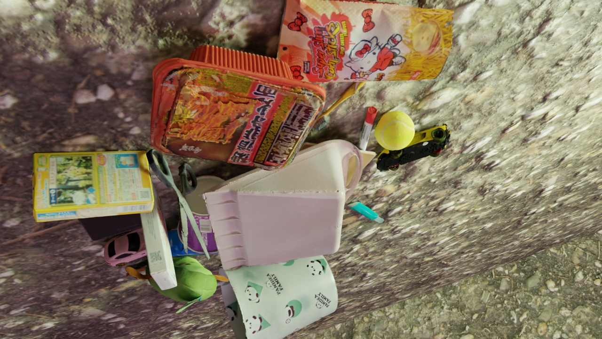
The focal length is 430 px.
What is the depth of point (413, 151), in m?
0.798
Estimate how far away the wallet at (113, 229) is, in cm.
72.3
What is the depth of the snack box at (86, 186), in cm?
57.0
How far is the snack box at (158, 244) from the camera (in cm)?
66.9
